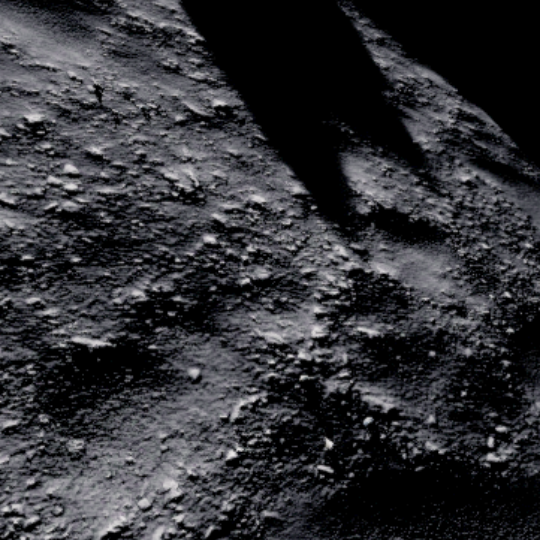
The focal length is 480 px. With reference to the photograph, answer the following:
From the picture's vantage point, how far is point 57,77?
3.00m

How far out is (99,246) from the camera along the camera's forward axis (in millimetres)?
2168

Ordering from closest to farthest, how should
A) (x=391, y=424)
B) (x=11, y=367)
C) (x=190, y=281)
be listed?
(x=11, y=367) → (x=391, y=424) → (x=190, y=281)

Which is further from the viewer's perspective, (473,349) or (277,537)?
(473,349)

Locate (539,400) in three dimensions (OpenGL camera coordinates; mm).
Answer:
(1526, -740, -2576)

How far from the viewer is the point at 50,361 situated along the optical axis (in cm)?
169

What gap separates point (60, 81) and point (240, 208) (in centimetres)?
132

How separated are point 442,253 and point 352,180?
83 centimetres

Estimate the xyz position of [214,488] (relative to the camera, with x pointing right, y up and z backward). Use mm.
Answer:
(-183, -738, -1570)

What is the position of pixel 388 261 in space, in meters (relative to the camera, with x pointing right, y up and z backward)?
(0.74, 0.05, -2.95)

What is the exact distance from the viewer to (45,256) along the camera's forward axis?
2018mm

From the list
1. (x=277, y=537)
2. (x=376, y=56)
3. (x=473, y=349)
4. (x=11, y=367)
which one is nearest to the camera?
(x=277, y=537)

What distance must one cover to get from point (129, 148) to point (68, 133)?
309 millimetres

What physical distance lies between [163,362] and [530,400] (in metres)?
2.02

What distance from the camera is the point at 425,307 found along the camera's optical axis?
276cm

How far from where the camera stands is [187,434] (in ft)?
5.49

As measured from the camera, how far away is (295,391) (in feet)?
6.51

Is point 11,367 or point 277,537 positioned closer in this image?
point 277,537

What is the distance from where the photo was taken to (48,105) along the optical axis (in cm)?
276

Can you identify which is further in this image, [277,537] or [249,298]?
[249,298]

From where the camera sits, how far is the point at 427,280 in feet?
9.73

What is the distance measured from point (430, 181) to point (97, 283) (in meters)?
2.99

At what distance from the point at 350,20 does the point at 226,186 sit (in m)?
4.94
